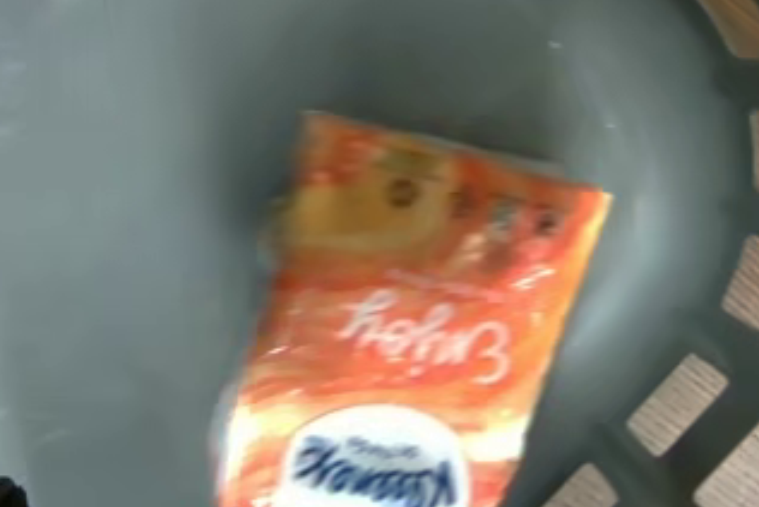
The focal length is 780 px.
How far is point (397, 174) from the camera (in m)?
0.126
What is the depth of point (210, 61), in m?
0.139
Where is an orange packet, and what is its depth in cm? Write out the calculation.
Position in the image: (435, 239)
Opposite edges: (268, 309), (540, 380)
Size in pixels = √((540 - 268)² + (380 - 309)²) = 281 px
True size ≈ 4.9 cm
Depth = focal length × true size / size in pixels = 780 × 4.9 / 281 = 13.6 cm
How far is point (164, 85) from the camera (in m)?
0.139
